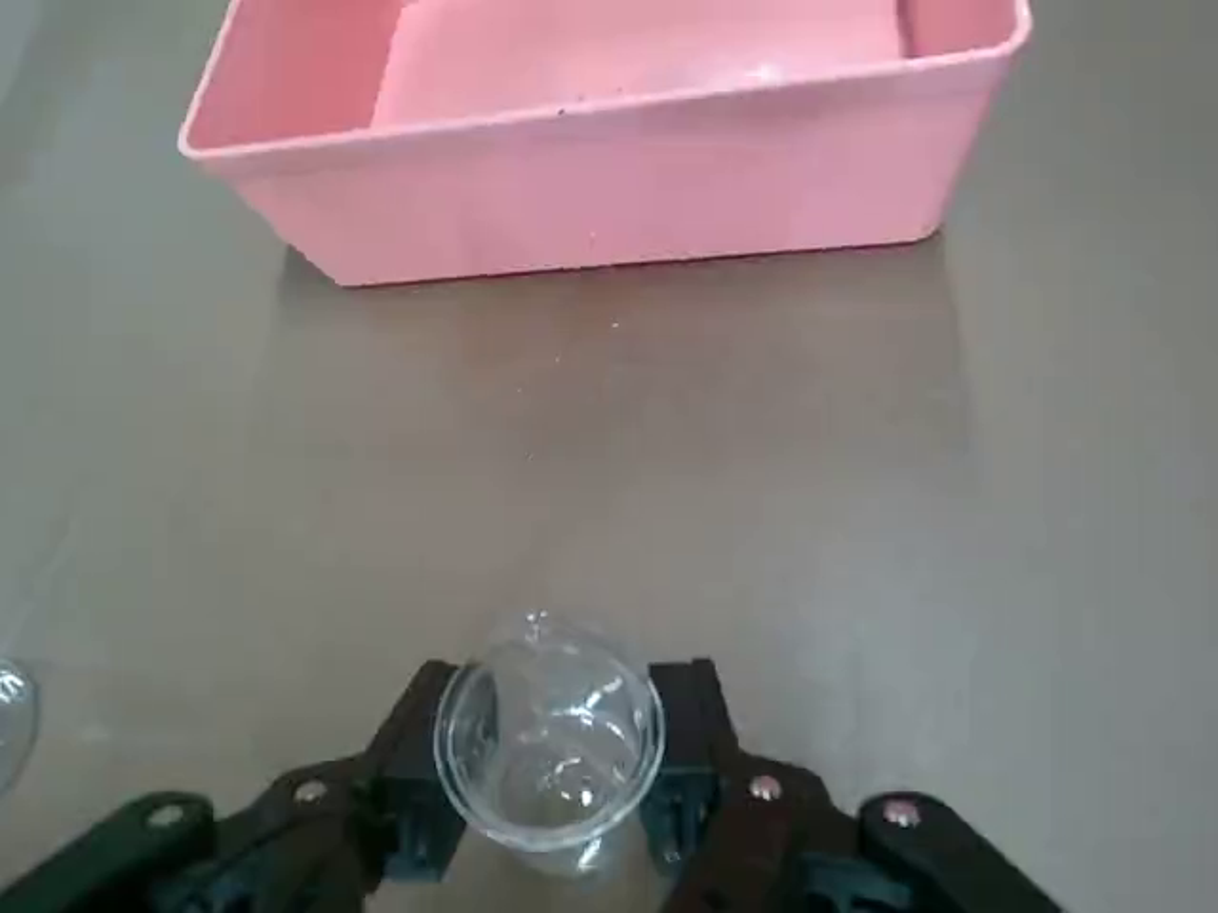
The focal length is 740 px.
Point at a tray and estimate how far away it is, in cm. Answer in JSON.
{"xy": [609, 132], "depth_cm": 27.0}
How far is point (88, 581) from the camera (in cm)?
34.5
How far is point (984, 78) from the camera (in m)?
0.240
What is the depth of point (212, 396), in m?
0.374
